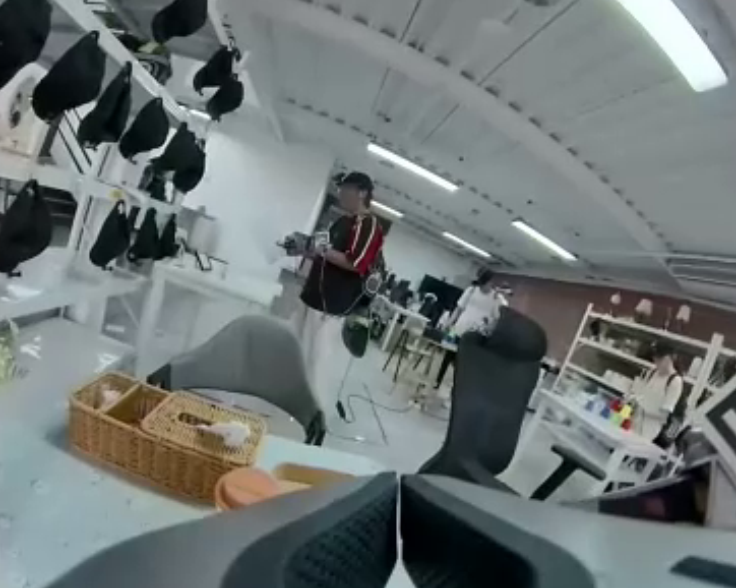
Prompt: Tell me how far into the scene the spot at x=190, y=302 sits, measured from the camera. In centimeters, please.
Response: 153.5

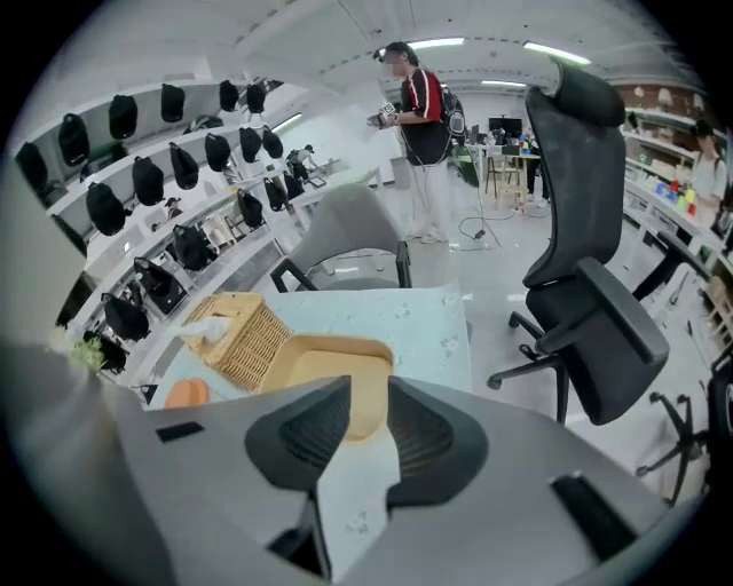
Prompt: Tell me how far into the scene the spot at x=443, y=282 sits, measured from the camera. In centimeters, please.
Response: 121.9

